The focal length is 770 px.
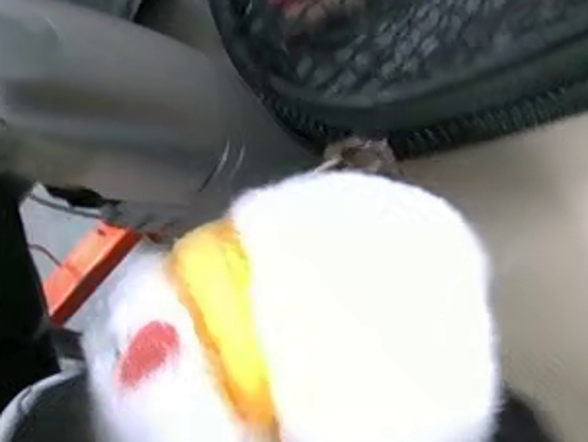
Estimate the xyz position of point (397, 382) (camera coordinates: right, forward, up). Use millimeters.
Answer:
(9, 69, -14)

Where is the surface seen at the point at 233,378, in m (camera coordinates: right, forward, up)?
(-0.006, 0.070, -0.014)

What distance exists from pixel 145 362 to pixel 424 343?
27mm

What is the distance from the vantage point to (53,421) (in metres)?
0.08

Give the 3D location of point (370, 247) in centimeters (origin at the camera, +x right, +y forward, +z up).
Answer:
(0.7, 7.5, -0.3)

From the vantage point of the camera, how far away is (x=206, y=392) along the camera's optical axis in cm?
7.0

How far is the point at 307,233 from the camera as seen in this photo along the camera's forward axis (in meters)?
0.08

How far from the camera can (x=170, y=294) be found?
0.253 feet

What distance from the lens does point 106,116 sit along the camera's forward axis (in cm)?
32.2

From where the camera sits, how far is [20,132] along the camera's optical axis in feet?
0.98

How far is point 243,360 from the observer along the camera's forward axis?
7.1 centimetres

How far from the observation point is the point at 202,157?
0.37 meters

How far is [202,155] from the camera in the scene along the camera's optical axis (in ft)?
1.22
